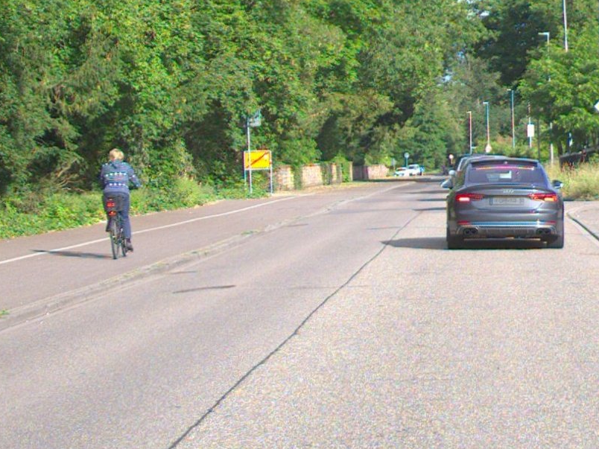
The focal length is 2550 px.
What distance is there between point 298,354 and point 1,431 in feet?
16.4

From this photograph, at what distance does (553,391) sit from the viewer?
1581cm

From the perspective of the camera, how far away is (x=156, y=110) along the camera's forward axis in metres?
63.7

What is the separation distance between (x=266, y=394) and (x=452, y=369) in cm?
208

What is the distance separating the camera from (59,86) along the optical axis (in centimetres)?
5849

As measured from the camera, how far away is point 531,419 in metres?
14.2

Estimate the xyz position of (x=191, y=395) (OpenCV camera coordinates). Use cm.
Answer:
(-68, 107, 1609)

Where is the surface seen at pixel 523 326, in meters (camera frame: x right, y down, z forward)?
(1.91, 0.86, 21.75)

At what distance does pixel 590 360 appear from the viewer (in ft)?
58.7

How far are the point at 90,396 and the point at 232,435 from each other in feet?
10.3

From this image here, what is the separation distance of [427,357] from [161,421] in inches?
171

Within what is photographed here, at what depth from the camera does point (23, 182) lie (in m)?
55.2

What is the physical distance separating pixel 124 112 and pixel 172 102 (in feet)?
18.5

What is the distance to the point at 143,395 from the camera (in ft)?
53.3

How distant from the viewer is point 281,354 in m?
19.4

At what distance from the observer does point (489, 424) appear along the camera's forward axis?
13.9 meters

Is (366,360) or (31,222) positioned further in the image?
(31,222)

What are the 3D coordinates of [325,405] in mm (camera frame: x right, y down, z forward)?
(154, 1058, 15073)

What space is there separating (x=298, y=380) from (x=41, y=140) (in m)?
37.8
